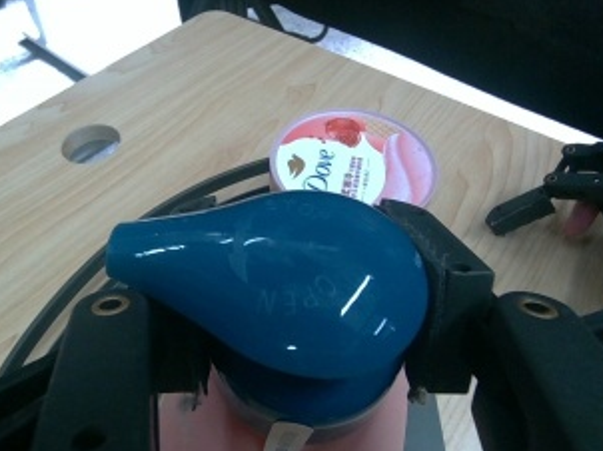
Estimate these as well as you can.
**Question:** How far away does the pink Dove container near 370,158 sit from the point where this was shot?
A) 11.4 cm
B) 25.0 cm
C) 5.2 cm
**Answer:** B)

